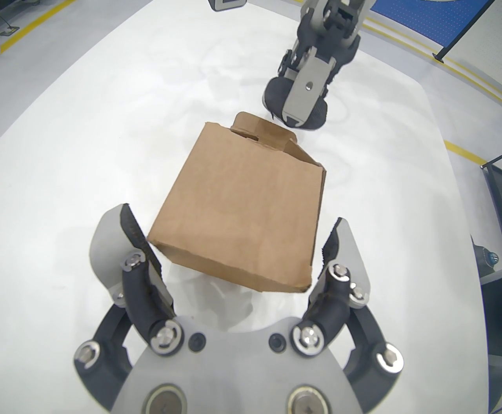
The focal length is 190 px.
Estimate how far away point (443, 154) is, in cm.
30.5
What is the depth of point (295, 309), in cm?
15.9
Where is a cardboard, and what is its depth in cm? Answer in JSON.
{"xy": [237, 216], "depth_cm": 9.2}
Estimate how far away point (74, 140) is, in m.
0.177
